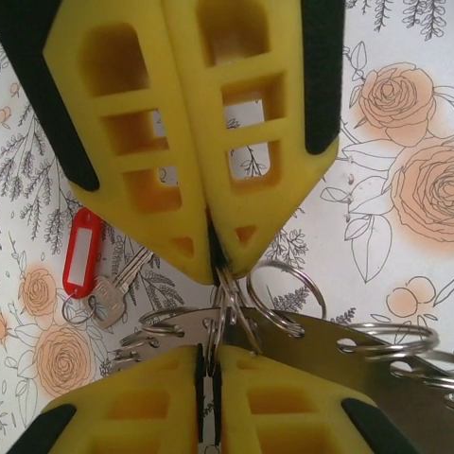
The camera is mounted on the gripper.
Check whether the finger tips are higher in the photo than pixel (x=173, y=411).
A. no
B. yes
B
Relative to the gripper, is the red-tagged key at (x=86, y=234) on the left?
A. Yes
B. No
A
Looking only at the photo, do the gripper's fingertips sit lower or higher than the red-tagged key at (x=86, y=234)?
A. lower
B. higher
A
